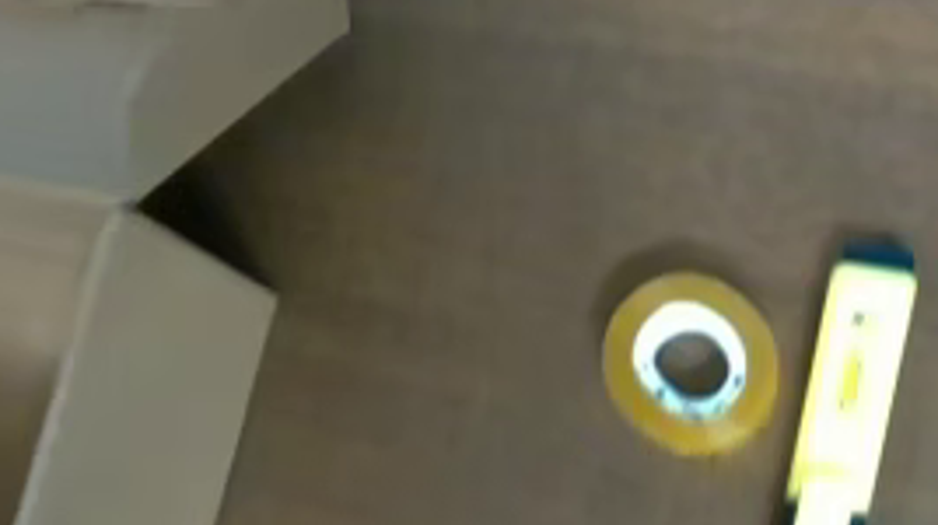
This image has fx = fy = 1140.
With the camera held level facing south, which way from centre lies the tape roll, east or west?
west
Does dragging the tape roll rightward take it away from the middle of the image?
yes
